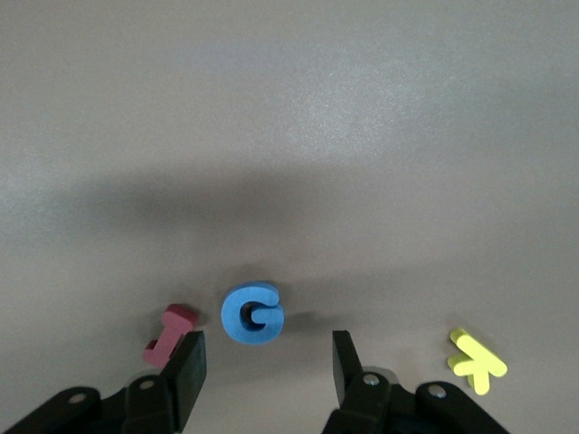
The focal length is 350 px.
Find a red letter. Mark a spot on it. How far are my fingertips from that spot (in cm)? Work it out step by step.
Where the fingertips would meet: pixel (268, 345), depth ≈ 16.4 cm
Red letter: pixel (169, 335), depth ≈ 17.6 cm
Forward = object depth - fingertip depth = 17.6 - 16.4 = 1.2 cm
Right of the fingertips ≈ -5.1 cm
Down from the fingertips ≈ 0.0 cm
Distance = √(forward² + right² + down²) = √(1.2² + (-5.1)² + 0.0²) = 5.2 cm
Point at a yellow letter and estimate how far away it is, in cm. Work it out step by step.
Pixel: (477, 363)
Edge pixels: (457, 375), (484, 346)
Apparent span = √((484 - 457)² + (375 - 346)²) = 40 px
Real span ≈ 2.1 cm
Distance from the camera = focal length × real span / apparent span = 350 × 2.1 / 40 = 18.4 cm
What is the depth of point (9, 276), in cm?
17.7
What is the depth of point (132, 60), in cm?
16.0
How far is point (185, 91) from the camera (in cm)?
16.3
